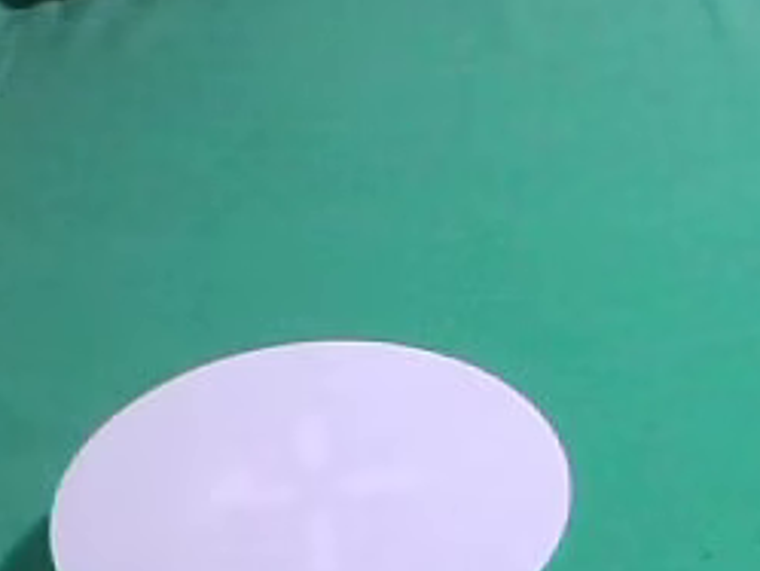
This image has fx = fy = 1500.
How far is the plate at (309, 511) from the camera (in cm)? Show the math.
True size: about 12.1 cm
Edges: (50, 512), (569, 512)
Size in pixels = 569 - 50 = 519 px
Depth = focal length * true size / size in pixels = 1500 * 12.1 / 519 = 35.0 cm
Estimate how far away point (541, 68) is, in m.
0.54
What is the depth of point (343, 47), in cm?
57.7
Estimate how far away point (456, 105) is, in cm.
52.3
